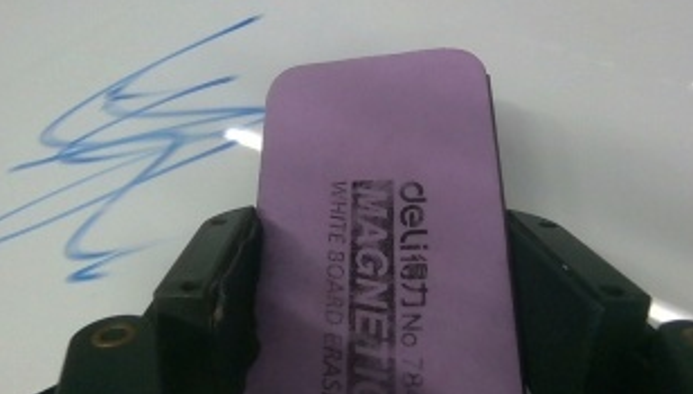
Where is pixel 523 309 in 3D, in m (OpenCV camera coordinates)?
(0.029, 0.019, 0.082)

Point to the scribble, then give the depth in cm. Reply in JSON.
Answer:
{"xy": [122, 145], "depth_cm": 15.1}

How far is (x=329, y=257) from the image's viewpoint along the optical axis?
8.6 cm

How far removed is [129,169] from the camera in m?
0.147

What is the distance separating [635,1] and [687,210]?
6.5 cm

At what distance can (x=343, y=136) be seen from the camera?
0.095 m

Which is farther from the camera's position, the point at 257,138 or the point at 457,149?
the point at 257,138

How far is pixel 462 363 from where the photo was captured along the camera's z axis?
0.077 meters

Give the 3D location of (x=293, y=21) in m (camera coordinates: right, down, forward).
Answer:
(-0.017, -0.057, 0.162)

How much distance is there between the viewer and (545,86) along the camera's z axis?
13.8cm

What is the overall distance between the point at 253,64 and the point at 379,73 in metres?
0.071

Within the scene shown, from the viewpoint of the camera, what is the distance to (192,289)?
69 millimetres

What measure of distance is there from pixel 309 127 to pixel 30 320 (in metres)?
0.100

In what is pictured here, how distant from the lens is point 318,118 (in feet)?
0.319

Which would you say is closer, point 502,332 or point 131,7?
point 502,332

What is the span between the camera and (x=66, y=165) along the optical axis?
15.1 centimetres

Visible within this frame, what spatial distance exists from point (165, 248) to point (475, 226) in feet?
0.289

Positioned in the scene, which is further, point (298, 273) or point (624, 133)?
point (624, 133)
